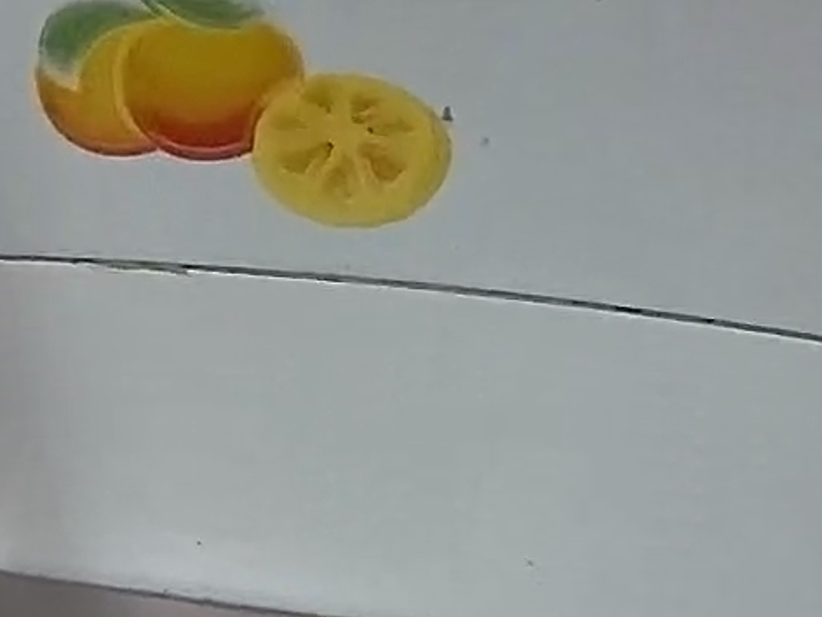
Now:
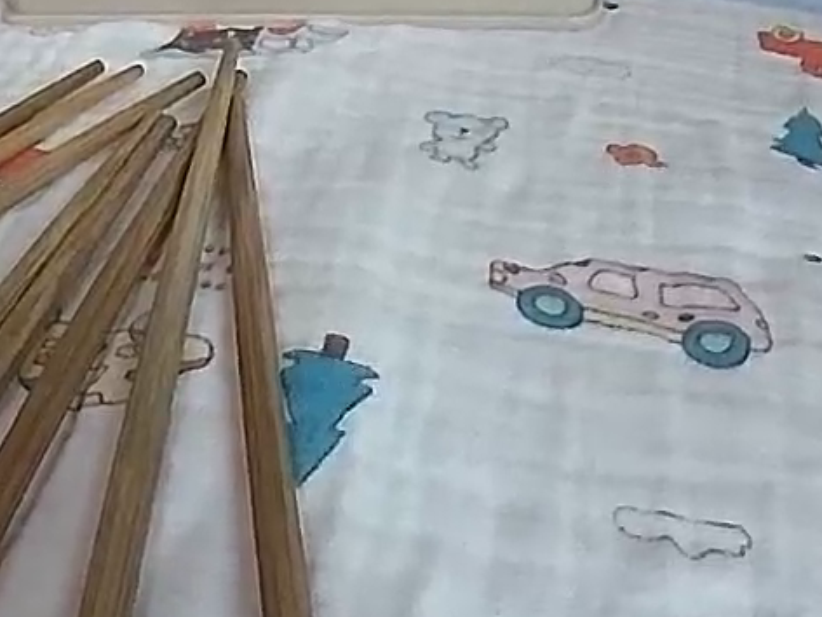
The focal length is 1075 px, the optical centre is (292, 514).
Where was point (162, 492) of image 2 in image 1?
out of view
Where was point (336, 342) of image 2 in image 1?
out of view
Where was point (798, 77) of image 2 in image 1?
out of view
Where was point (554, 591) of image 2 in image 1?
out of view
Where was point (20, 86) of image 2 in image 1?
out of view
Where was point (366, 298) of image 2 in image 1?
out of view
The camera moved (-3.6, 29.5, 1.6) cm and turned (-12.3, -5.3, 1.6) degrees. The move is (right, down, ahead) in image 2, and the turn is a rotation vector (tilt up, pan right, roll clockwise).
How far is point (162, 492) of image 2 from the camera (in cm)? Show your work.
Match in image 1: out of view, so can't triangulate
Estimated depth ≈ 17.5 cm
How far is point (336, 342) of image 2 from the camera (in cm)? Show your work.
Match in image 1: out of view, so can't triangulate
Estimated depth ≈ 19.6 cm
